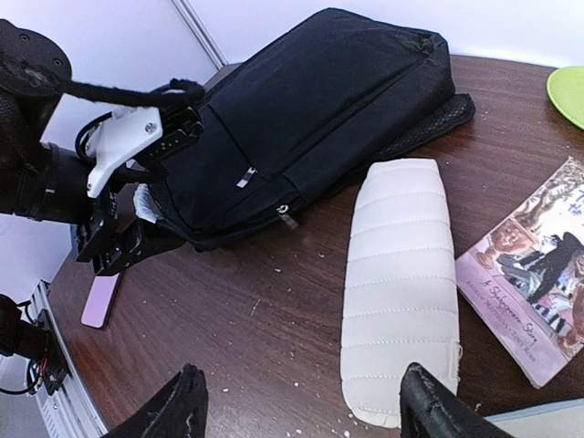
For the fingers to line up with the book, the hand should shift 17.8 centimeters to the right.
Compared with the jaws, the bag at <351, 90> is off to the right.
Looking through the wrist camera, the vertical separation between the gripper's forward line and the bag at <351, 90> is 8.7 centimeters up.
